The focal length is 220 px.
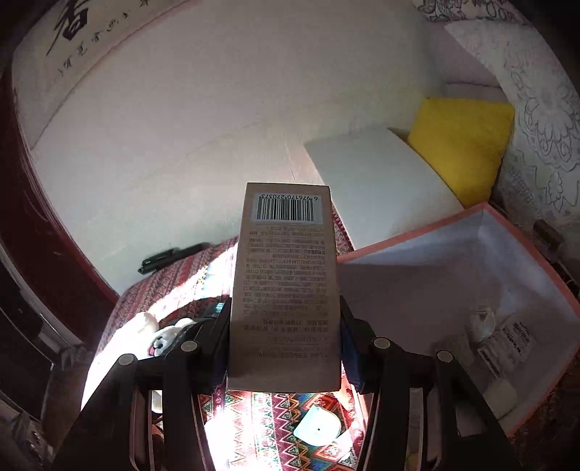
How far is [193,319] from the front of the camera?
486mm

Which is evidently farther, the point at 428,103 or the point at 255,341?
the point at 428,103

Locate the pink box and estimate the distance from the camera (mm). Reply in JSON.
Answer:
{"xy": [452, 232], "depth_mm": 301}

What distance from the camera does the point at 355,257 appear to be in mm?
308

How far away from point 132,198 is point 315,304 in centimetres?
81.9

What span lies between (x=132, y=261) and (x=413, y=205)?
40.39 inches

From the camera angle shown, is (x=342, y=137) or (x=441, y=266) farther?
(x=342, y=137)

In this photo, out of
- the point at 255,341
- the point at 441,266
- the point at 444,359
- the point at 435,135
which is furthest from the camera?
the point at 435,135

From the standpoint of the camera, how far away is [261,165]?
0.68m

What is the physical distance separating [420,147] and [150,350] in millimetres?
839

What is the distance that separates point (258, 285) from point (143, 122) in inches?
28.99

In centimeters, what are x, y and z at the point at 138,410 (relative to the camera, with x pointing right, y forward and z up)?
(-4.4, 4.2, -5.0)

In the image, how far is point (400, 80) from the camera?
534 mm

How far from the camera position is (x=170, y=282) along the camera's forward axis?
647 mm

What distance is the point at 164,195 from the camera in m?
0.68

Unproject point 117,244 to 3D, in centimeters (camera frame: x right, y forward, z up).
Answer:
(-69.5, 74.3, 0.8)

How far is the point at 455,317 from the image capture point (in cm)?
27.3

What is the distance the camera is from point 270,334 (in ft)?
0.29
